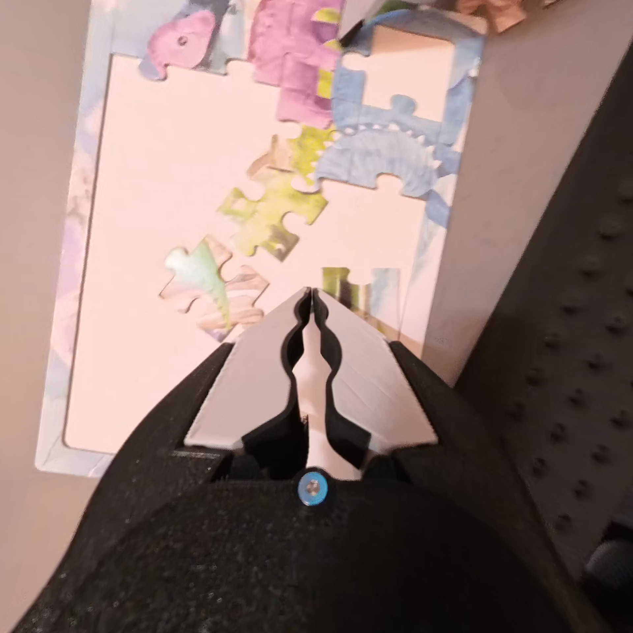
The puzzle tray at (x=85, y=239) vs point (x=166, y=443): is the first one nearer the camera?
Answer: No.
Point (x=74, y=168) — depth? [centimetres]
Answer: Approximately 15.0 cm.
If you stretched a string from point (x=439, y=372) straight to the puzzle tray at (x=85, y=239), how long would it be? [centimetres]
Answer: Approximately 22.3 cm.
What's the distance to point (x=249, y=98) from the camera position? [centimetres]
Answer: Approximately 15.1 cm.
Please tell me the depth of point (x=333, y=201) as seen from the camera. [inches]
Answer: Approximately 6.2 in.
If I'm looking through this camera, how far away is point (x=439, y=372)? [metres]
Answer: Approximately 0.164 m.
